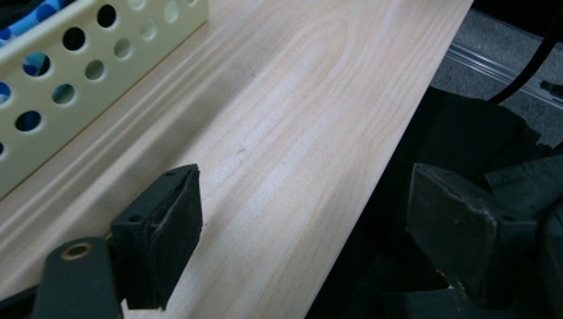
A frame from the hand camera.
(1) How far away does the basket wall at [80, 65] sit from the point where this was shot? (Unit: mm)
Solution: 107
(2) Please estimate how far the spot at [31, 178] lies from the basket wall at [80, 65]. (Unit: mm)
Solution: 51
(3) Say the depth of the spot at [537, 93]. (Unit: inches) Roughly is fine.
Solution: 43
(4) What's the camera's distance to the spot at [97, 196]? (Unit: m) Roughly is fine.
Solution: 0.12
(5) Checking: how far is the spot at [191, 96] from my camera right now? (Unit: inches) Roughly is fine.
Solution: 6
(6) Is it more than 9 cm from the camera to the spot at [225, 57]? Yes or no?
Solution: yes
